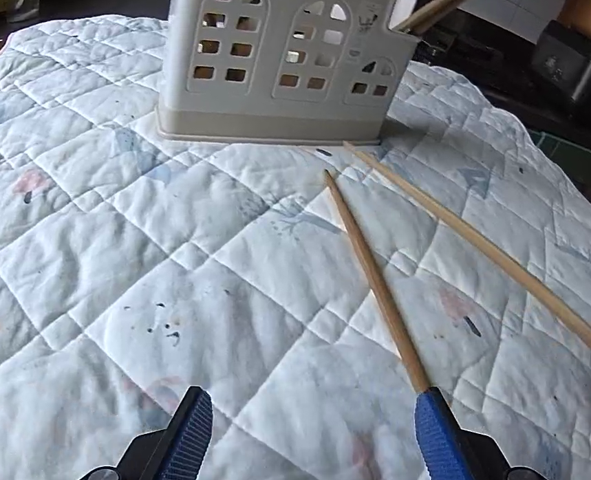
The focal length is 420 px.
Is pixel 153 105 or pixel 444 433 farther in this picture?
pixel 153 105

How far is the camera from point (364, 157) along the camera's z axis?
34.6 cm

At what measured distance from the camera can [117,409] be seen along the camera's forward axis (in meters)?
0.145

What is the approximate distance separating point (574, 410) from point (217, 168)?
27.3 centimetres

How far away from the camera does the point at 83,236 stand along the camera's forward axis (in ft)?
0.687

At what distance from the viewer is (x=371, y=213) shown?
0.284 meters

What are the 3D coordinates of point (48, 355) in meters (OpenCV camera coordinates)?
(-0.106, 0.046, 0.154)

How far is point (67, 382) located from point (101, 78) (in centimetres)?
32.4

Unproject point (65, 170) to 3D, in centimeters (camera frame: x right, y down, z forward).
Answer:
(-15.1, -4.9, 24.8)

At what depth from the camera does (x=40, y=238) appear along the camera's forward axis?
0.201 m

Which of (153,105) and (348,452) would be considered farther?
(153,105)

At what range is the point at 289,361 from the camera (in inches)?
7.15

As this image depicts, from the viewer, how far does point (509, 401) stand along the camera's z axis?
0.190 m

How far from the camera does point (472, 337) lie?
8.59 inches

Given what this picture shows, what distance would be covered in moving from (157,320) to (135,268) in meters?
0.035

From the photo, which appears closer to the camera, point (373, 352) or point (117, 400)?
point (117, 400)

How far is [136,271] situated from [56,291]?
42 mm

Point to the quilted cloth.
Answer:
(36, 256)
